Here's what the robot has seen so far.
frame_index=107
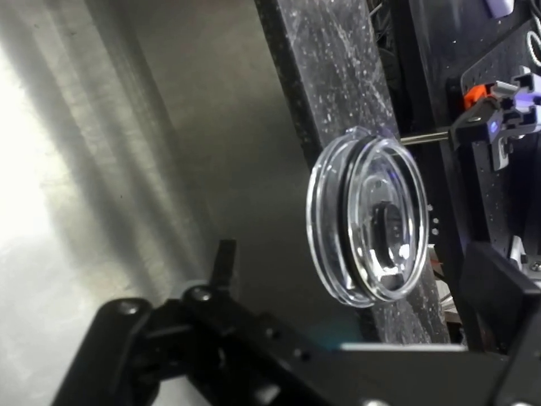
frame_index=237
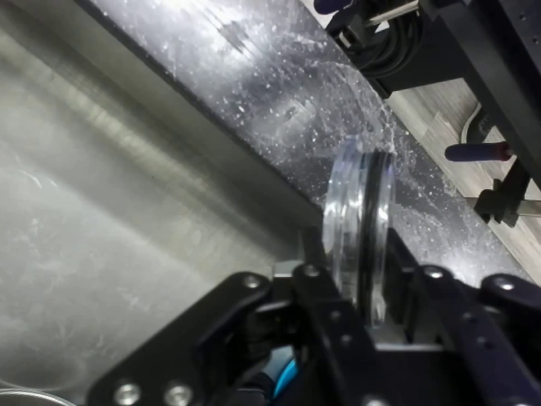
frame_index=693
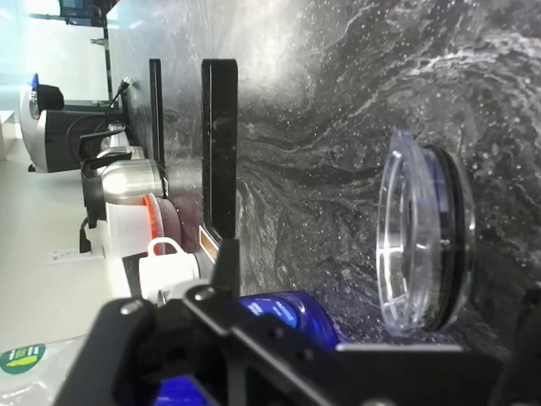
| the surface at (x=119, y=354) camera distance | 91 mm. |
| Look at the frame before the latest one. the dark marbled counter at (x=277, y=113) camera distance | 237 mm. |
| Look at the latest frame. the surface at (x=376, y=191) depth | 250 mm. |
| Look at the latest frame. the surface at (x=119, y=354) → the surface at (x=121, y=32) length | 1473 mm. |
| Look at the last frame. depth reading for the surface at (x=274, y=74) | 364 mm. |
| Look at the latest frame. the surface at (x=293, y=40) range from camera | 327 mm. |
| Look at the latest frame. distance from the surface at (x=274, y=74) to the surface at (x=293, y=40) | 43 mm. |
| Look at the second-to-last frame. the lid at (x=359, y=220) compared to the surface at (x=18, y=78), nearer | The lid at (x=359, y=220). |
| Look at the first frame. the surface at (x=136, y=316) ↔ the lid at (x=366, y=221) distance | 116 mm. |
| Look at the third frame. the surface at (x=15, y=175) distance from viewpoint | 1483 mm. |
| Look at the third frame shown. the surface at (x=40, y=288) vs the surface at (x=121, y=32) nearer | The surface at (x=40, y=288). |
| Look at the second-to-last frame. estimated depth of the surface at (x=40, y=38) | 270 mm. |
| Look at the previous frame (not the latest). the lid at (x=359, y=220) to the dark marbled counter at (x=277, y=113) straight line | 107 mm. |
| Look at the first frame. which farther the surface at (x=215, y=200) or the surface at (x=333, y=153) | The surface at (x=215, y=200). |
